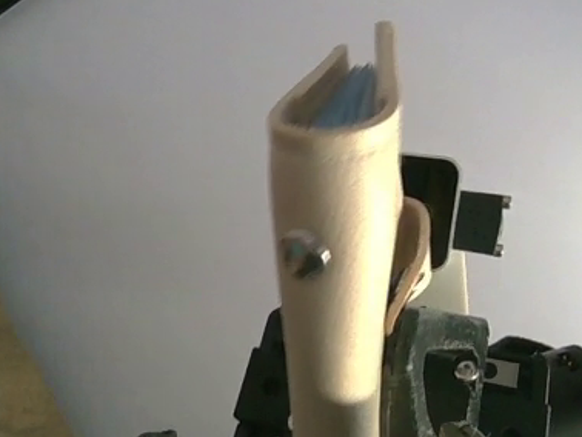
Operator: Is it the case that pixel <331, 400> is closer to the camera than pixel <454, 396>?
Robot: yes
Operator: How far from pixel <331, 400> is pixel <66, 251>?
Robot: about 721 mm
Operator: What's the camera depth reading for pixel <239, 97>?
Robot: about 726 mm
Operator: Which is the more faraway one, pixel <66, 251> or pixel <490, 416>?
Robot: pixel <66, 251>
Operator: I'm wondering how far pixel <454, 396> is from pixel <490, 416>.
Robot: about 36 mm
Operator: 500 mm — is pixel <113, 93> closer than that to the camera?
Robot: no
